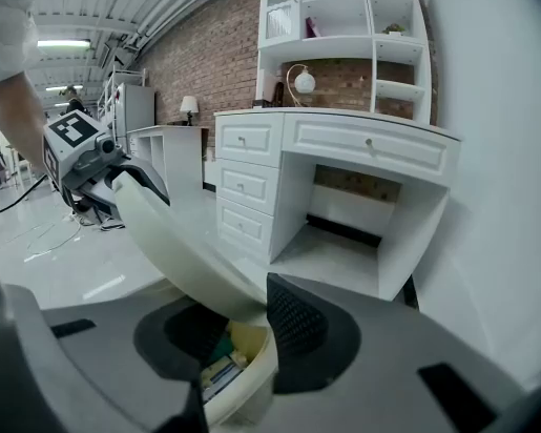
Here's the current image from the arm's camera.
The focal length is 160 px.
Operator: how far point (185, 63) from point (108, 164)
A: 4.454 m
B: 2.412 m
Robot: B: 2.412 m
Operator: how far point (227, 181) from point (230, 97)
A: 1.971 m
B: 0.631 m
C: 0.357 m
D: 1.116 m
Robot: D: 1.116 m
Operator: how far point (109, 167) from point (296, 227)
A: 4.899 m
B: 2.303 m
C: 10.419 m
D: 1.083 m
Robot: D: 1.083 m
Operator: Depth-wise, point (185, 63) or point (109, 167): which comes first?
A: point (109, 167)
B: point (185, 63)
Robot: A: point (109, 167)
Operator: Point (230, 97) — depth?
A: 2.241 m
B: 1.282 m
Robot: B: 1.282 m
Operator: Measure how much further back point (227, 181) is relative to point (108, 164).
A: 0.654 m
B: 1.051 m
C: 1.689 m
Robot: A: 0.654 m
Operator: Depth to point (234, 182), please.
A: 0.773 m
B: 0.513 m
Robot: A: 0.773 m
